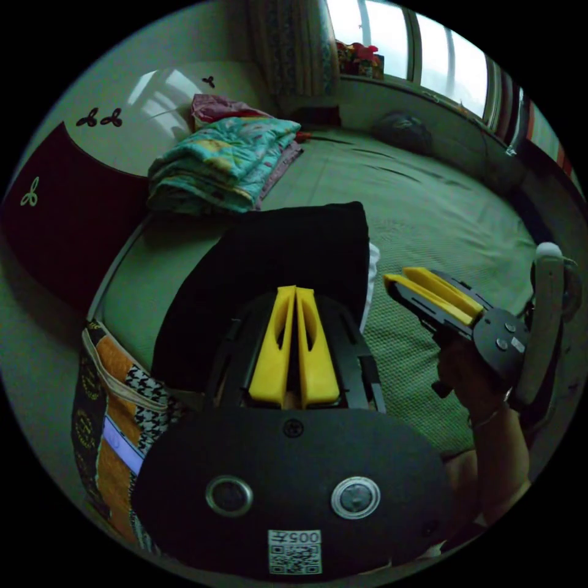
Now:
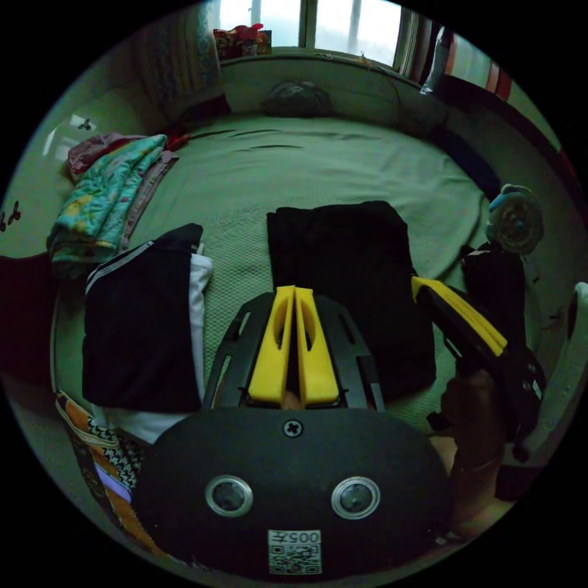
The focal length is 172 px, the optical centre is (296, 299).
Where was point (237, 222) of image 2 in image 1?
[388, 230]
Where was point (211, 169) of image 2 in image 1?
[345, 173]
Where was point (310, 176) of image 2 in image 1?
[433, 211]
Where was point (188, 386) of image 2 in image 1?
hidden
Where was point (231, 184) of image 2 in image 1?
[372, 194]
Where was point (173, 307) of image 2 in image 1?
[356, 279]
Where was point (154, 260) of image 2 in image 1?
[340, 230]
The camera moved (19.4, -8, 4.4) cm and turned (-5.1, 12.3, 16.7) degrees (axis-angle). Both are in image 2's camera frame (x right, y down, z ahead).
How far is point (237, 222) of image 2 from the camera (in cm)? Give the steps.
Match in image 1: (388, 230)
Lens distortion: too large to triangulate
Estimated depth ≈ 31.2 cm
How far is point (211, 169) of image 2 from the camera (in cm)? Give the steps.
Match in image 1: (345, 173)
Lens distortion: too large to triangulate
Estimated depth ≈ 39.9 cm
